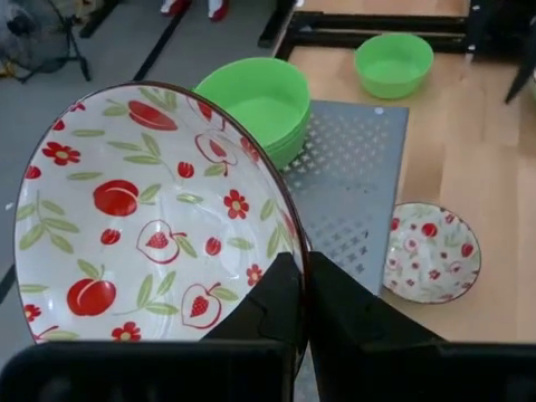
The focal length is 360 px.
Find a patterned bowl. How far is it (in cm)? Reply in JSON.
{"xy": [433, 264], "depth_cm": 43.5}
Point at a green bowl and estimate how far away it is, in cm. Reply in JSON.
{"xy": [395, 55], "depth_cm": 61.6}
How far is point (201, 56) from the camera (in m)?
2.184
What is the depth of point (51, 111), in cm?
210.0
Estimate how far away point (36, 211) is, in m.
0.149
